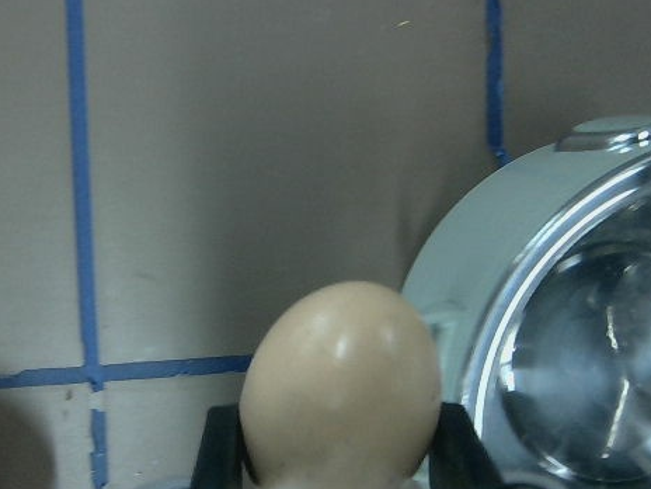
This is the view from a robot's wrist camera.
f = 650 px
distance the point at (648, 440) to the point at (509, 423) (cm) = 8
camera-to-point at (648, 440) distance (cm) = 37
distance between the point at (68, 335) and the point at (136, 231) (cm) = 7
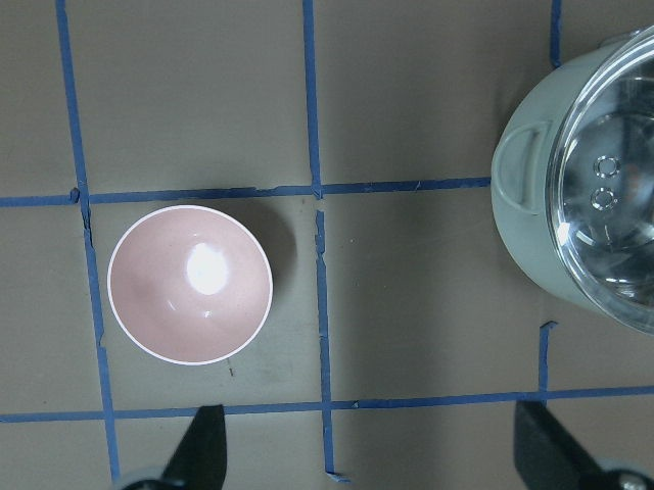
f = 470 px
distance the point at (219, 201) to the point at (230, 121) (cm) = 8
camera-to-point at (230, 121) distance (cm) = 47
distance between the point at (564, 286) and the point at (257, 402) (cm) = 33
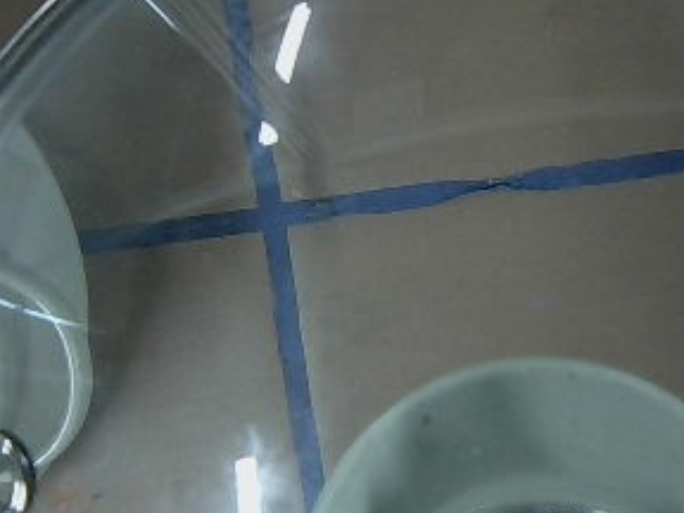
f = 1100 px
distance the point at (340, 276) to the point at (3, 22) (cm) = 17
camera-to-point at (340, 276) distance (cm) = 45
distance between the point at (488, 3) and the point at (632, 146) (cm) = 8
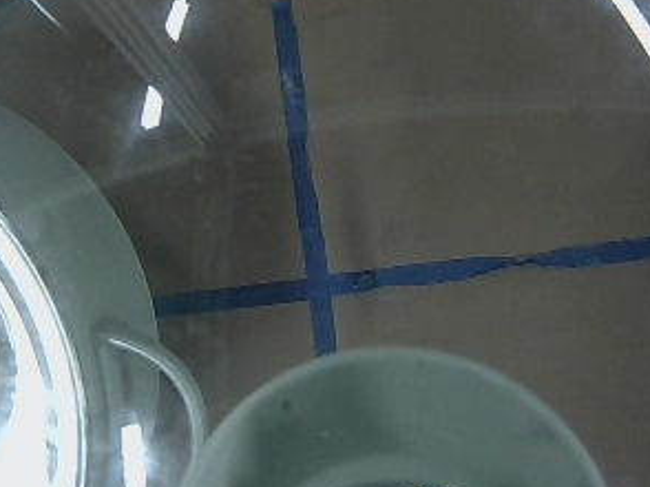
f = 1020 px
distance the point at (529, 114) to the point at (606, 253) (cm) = 7
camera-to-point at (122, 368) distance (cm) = 33
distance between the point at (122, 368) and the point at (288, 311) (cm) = 14
